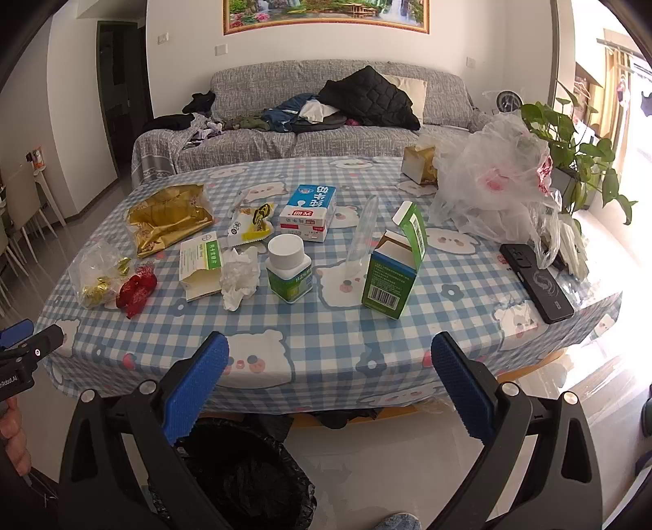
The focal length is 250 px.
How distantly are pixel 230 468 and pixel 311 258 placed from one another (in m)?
0.530

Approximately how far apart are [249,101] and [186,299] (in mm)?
1620

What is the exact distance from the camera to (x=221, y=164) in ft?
3.562

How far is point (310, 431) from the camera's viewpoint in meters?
0.548

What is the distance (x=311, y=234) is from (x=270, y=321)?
145 millimetres

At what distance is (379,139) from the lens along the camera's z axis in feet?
3.574

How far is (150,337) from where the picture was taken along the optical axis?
0.771 ft

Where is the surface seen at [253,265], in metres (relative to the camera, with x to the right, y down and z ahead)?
(-0.089, 0.000, 0.276)

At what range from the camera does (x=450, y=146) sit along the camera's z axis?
17.22 inches

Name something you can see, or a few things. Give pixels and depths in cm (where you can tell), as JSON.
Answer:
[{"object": "potted plant", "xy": [571, 147]}, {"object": "black phone", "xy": [535, 281], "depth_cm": 28.9}, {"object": "big crumpled plastic bag", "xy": [493, 179], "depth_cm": 34.5}, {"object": "grey sofa", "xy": [309, 135], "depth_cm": 109.0}, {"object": "white-capped bottle", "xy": [288, 267], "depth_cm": 25.1}, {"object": "milk carton", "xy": [311, 212], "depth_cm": 35.2}]

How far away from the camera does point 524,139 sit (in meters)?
0.301

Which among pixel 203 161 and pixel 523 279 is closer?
pixel 523 279

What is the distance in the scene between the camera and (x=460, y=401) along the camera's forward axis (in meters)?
0.076

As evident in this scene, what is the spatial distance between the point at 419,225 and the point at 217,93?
71.56 inches

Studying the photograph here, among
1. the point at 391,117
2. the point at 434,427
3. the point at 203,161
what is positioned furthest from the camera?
the point at 391,117

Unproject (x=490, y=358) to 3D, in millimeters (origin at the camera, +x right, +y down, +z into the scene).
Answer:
(202, 119, 258)

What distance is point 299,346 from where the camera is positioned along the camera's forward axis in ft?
0.792

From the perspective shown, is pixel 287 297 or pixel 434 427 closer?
pixel 287 297
